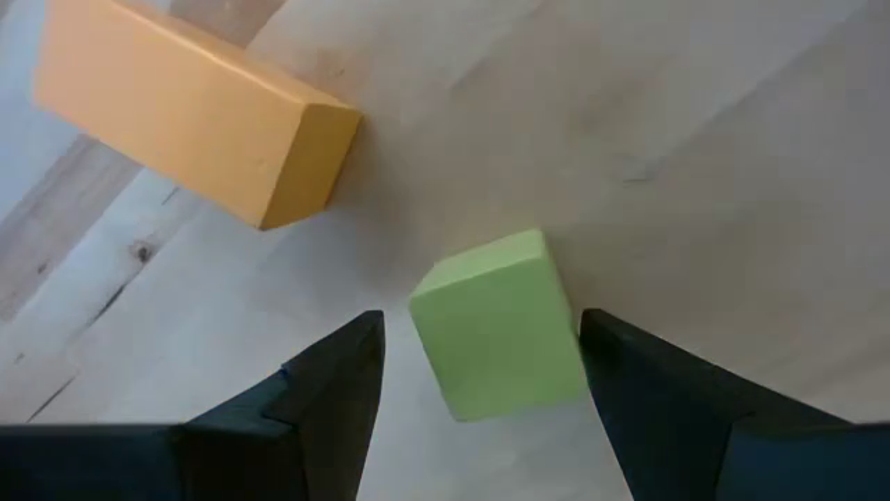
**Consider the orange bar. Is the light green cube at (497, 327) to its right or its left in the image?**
Right.

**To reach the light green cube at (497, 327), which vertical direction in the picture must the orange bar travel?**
Down.

